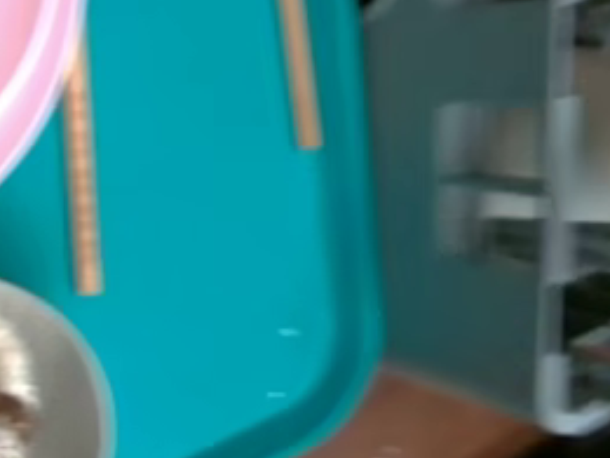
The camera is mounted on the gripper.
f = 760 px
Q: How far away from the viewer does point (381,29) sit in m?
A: 0.311
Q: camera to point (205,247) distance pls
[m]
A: 0.302
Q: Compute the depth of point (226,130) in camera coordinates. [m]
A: 0.299
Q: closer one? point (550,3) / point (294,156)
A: point (550,3)
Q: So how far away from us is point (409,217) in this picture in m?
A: 0.323
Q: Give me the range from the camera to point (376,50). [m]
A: 0.316
